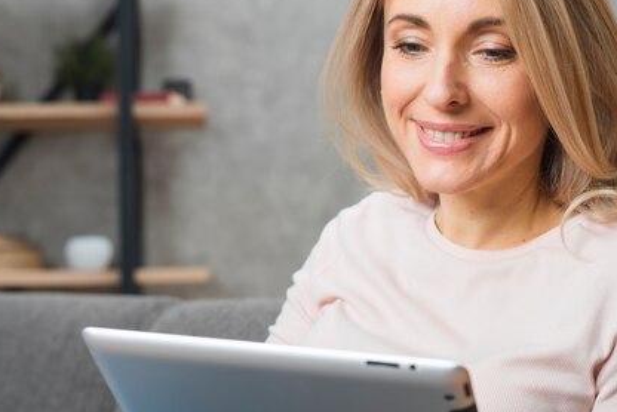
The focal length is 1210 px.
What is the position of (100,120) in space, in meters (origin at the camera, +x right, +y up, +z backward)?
(-0.61, 0.25, -3.51)

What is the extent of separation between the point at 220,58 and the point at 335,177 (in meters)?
0.52

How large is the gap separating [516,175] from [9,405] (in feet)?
2.93

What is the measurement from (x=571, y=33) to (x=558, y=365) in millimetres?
301

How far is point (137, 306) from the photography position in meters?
1.78

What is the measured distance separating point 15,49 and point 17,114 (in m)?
0.40

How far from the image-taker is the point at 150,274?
346 centimetres

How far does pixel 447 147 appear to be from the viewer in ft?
3.82

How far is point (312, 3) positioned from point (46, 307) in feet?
6.93

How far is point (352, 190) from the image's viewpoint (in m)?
3.76

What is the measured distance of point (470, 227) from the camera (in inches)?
48.9

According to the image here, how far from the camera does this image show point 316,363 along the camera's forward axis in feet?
2.86

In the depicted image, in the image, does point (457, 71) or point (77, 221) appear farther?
point (77, 221)

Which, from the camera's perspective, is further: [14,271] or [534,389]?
[14,271]

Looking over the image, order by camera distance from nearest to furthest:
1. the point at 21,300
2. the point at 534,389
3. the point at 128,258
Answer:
the point at 534,389 < the point at 21,300 < the point at 128,258

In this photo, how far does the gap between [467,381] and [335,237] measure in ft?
1.87

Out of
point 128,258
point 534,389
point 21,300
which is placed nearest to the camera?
point 534,389

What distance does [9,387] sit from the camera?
1.77 meters

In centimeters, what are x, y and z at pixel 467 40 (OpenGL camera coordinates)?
(15, 16, -114)

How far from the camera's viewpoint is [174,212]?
376cm

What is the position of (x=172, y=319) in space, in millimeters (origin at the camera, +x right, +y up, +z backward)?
(-185, -155, -1651)

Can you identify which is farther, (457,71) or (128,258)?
(128,258)

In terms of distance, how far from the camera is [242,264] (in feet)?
12.3
